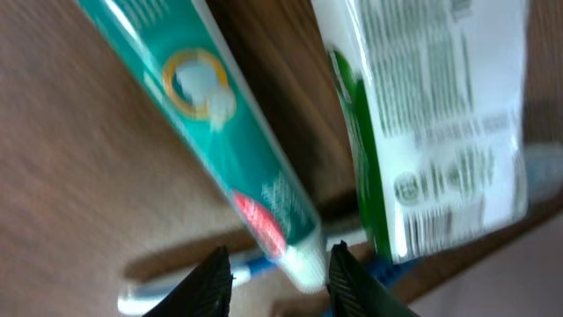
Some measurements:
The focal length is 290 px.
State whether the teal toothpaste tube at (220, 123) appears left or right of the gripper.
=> Left.
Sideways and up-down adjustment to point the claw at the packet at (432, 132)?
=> Right: 42 mm and up: 45 mm.
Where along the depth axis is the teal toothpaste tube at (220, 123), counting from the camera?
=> 74 mm.
